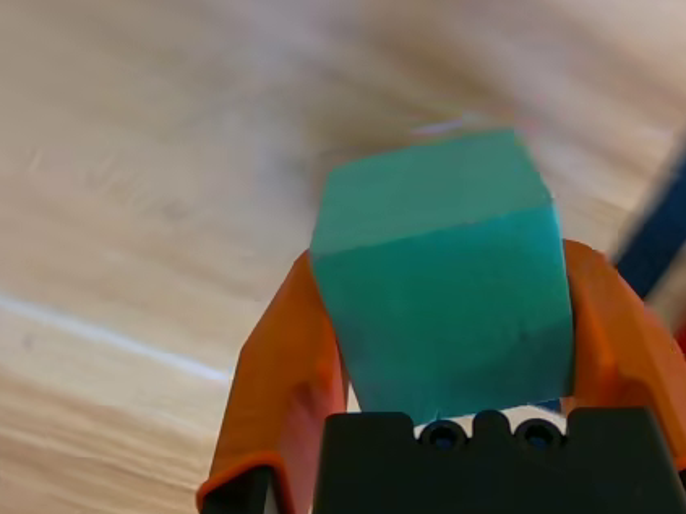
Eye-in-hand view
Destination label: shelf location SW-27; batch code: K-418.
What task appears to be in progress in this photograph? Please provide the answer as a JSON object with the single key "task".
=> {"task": "gripping and holding a block"}
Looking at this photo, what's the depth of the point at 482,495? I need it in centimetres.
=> ~7.1 cm
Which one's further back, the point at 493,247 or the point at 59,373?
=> the point at 59,373
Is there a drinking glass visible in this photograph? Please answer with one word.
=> No
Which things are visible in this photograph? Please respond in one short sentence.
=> A green cube, an orange and black gripper, a wooden surface, and a partly visible dark blue object are in view.
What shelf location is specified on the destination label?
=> Shelf location SW-27
